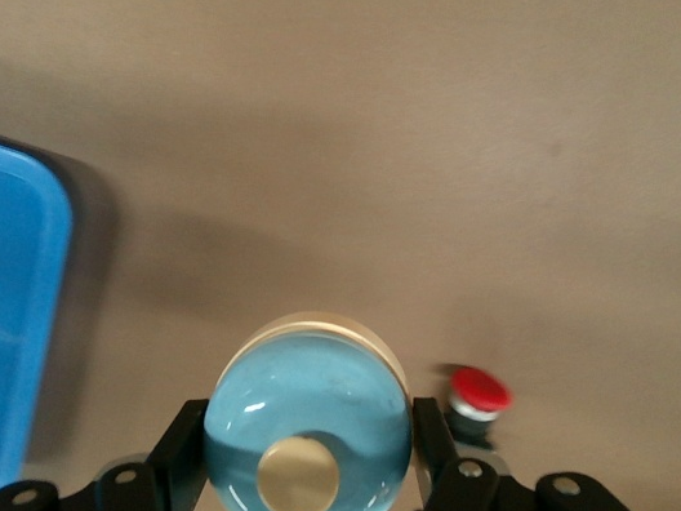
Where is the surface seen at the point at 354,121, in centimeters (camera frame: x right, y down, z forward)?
(0.8, -8.0, 29.7)

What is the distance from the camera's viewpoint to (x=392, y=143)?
0.981ft

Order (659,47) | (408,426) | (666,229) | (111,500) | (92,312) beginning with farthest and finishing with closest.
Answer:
1. (92,312)
2. (666,229)
3. (659,47)
4. (408,426)
5. (111,500)

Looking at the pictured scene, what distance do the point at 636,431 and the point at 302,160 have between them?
0.290 metres

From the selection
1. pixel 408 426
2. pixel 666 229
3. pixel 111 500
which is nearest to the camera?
pixel 111 500

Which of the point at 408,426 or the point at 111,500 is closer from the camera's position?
the point at 111,500

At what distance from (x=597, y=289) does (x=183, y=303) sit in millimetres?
267

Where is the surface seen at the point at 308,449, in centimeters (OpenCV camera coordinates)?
(-0.7, 4.6, 12.0)

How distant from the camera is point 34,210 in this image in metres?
0.311

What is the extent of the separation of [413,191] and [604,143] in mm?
118

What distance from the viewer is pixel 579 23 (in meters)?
0.281

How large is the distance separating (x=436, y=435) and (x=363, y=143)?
0.670 feet

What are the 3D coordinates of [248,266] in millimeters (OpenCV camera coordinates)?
(-59, 7, 319)

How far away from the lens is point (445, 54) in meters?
0.286

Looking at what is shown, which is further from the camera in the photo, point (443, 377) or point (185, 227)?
point (443, 377)

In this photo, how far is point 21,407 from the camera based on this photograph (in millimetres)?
311

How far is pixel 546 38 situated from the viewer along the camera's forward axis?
28.3cm

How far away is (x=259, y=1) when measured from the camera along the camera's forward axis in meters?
0.282

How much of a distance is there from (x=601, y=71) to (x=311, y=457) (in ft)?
0.916

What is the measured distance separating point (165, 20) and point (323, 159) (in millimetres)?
122

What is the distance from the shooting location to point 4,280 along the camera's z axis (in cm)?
32.3

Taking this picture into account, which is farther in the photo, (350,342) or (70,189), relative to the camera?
(70,189)

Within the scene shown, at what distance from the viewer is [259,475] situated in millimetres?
120
